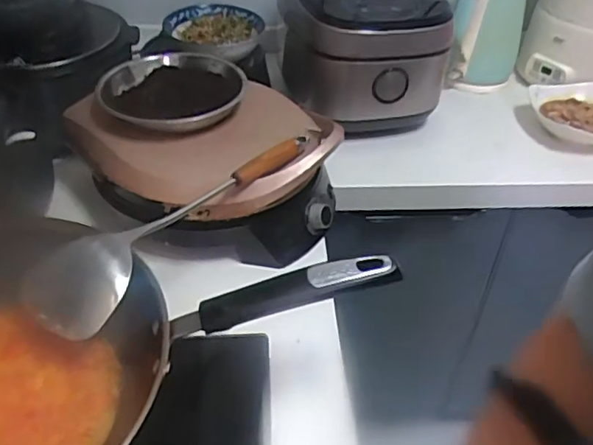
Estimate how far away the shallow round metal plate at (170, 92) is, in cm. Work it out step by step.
Opposite edges: (93, 92), (244, 92)
Actual size: about 19.9 cm
Size in pixels = 244 - 93 = 151 px
Focal length: about 570 px
Distance = focal length * actual size / size in pixels = 570 * 19.9 / 151 = 75.1 cm
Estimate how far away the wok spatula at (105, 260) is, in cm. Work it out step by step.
Opposite edges: (63, 337), (291, 138)
Actual size: about 32.2 cm
Size in pixels = sqrt((291 - 63)^2 + (337 - 138)^2) = 303 px
Distance = focal length * actual size / size in pixels = 570 * 32.2 / 303 = 60.6 cm
